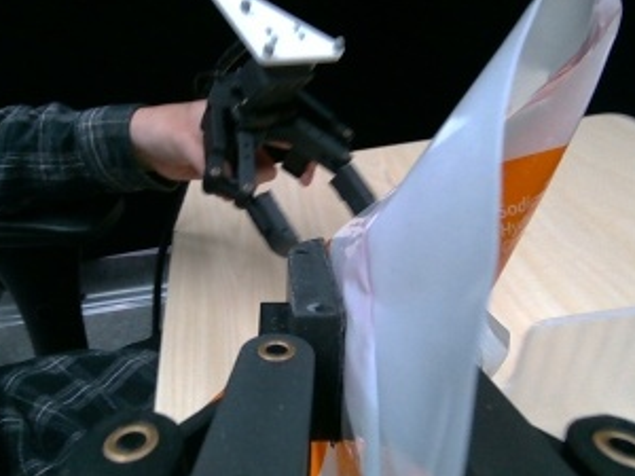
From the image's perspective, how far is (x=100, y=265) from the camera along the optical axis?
1292 mm

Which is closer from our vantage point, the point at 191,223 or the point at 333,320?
the point at 333,320

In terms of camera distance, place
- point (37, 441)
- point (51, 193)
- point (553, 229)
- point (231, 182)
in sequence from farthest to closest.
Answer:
point (553, 229), point (51, 193), point (37, 441), point (231, 182)

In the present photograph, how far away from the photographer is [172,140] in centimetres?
36.2

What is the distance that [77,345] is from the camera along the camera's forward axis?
1.729 feet

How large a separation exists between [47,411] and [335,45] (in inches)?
13.21

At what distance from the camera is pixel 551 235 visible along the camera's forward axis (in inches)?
17.67

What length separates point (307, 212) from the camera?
0.502 m

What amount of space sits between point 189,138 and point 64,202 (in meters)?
0.163

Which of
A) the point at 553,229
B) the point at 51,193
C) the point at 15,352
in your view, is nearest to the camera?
the point at 51,193

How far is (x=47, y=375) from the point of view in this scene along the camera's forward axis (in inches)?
14.51

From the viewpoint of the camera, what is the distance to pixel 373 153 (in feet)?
1.992

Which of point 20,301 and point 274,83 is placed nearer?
point 274,83

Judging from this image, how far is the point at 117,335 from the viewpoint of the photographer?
3.859 ft

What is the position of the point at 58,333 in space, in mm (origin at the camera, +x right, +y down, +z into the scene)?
(-297, 109, 502)

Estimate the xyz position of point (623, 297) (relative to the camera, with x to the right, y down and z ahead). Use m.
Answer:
(0.239, 0.047, 0.379)

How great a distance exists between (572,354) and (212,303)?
0.267m

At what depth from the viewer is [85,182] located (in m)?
0.405

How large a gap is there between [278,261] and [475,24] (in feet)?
2.420

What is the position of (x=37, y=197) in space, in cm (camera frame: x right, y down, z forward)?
(-26.0, -3.7, 40.6)

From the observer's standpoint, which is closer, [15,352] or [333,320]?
[333,320]

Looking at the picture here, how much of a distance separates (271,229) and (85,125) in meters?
0.221

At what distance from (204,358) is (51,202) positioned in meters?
0.218
